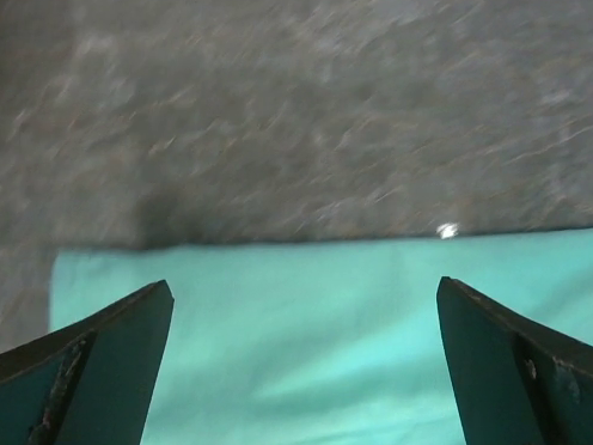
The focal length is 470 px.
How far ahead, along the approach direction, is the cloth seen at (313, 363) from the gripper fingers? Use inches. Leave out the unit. 1.7
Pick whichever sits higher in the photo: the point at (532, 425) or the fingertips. the fingertips
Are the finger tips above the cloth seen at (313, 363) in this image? yes
